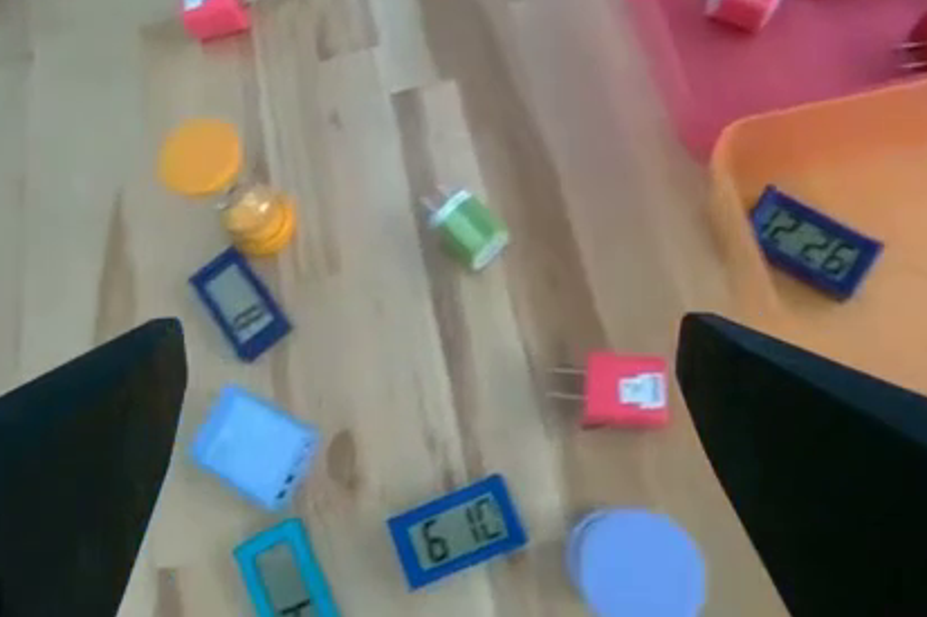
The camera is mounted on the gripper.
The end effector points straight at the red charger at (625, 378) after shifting eleven centimetres right and fourteen centimetres down.
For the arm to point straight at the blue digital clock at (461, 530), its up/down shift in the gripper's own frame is twenty-two centimetres down.
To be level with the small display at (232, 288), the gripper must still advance thirty centimetres.
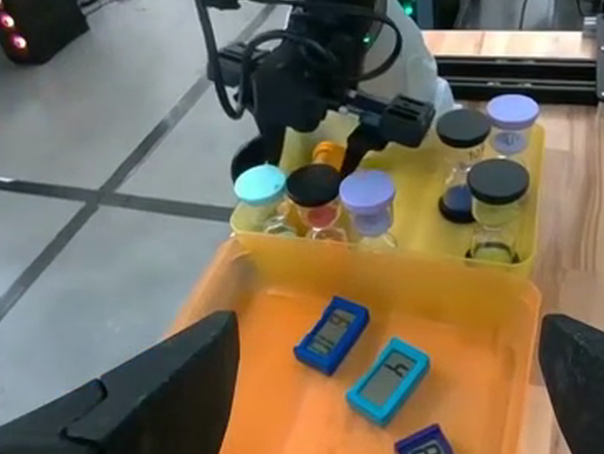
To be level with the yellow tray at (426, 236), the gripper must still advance thirty-nine centimetres.
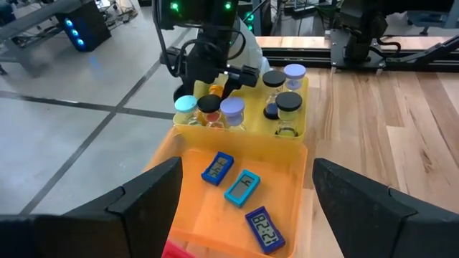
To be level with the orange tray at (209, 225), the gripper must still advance twenty centimetres.
